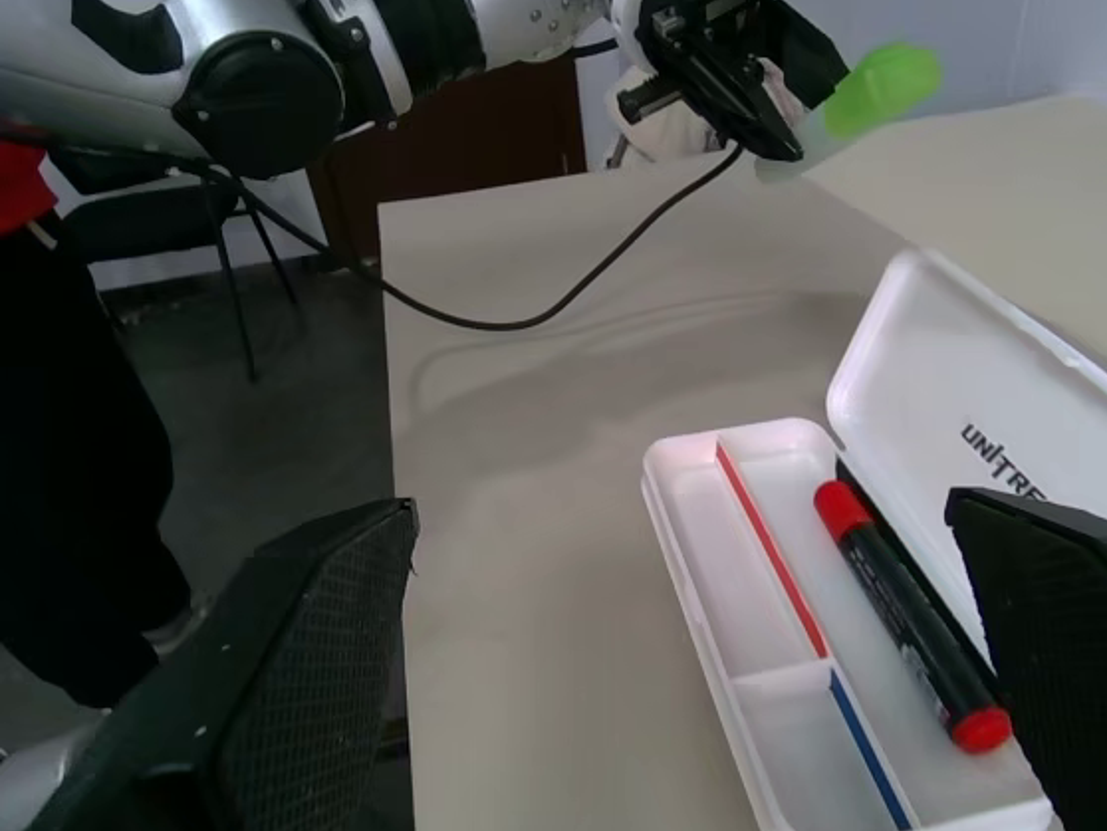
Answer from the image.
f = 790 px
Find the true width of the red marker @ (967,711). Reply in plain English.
Around 0.6 inches, I'd say.

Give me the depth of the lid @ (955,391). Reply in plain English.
It's roughly 11.4 inches from the lens.

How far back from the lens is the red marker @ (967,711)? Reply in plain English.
Approximately 9.3 inches.

